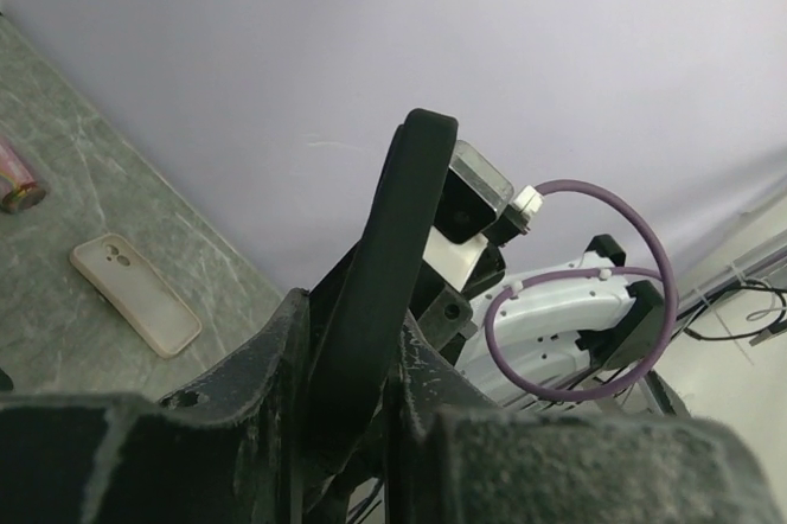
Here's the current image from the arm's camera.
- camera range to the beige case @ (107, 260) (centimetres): 56
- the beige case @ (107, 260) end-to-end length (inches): 6
